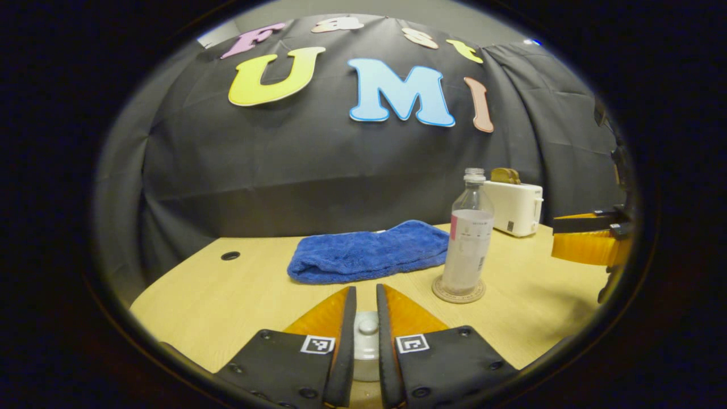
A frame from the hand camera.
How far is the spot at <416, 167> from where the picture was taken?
~56.2 centimeters.
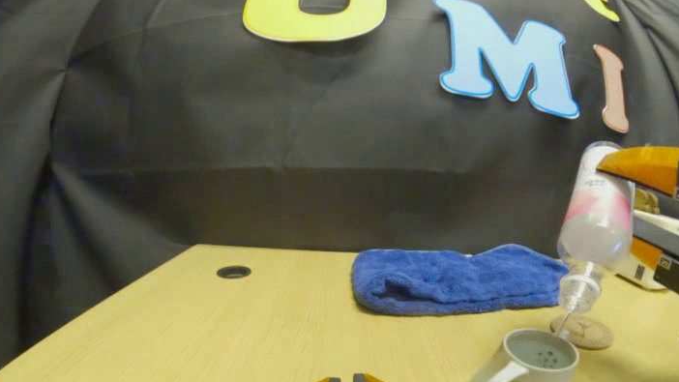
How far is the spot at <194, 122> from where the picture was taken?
~56.2 centimeters.
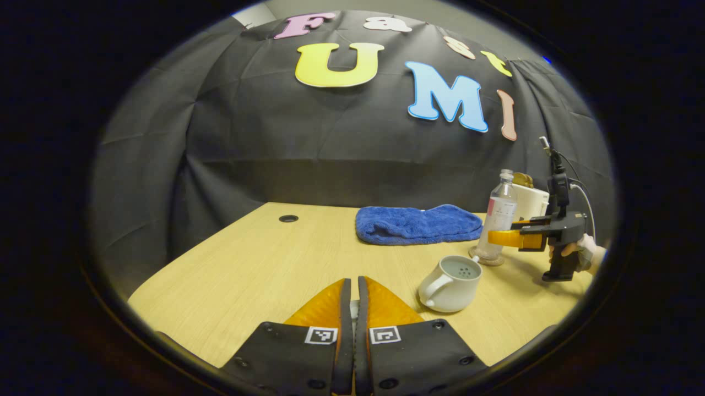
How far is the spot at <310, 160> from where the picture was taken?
~57.4 centimeters.
